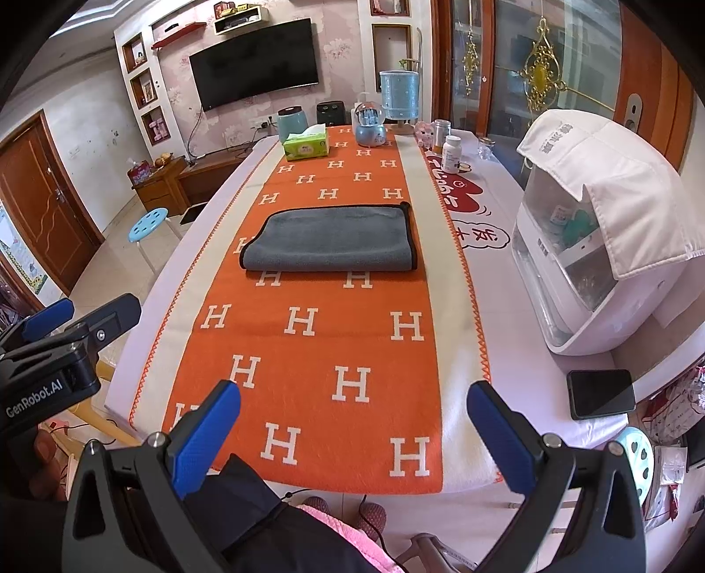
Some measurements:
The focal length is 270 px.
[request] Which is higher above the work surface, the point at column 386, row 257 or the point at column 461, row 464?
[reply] the point at column 386, row 257
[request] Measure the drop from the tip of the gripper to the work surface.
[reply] 0.190 m
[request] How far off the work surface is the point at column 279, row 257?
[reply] 0.024 m
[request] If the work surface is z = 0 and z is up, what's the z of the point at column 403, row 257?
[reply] 0.028 m
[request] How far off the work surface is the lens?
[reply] 0.315 m
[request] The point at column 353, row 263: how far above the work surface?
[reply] 0.018 m
